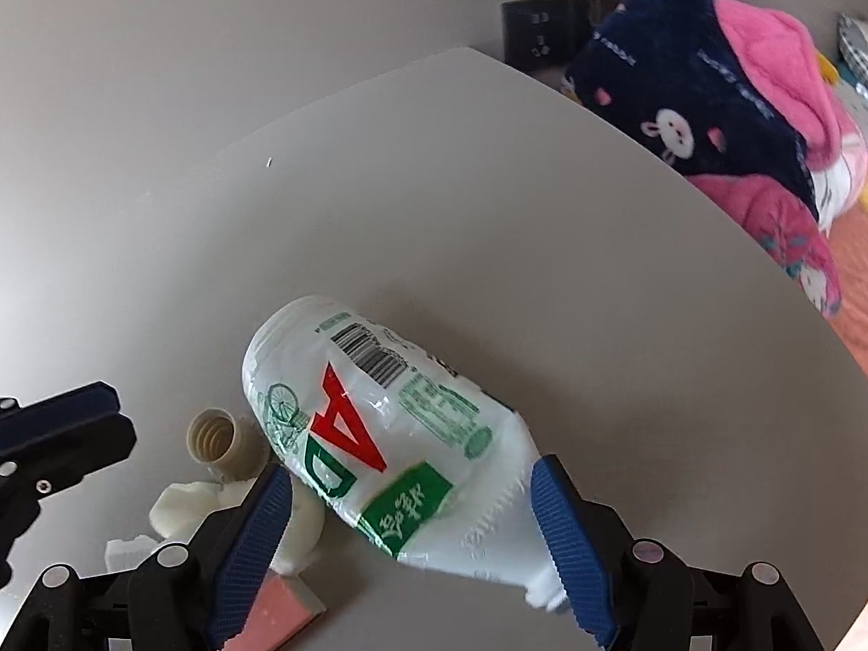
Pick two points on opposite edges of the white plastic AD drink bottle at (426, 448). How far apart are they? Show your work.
Real span ≈ 6.2 cm
Endpoints: (365, 536), (473, 382)
Apparent span = √((473 − 365)² + (536 − 382)²) = 188 px
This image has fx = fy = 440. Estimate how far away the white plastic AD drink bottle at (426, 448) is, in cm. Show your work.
Distance from the camera = focal length × real span / apparent span = 440 × 6.2 / 188 = 14.5 cm
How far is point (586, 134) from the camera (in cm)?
24.3
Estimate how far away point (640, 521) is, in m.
0.14
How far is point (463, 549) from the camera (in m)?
0.12
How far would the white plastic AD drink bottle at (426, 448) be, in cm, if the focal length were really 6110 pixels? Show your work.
Distance from the camera = focal length × real span / apparent span = 6110 × 6.2 / 188 = 201.5 cm
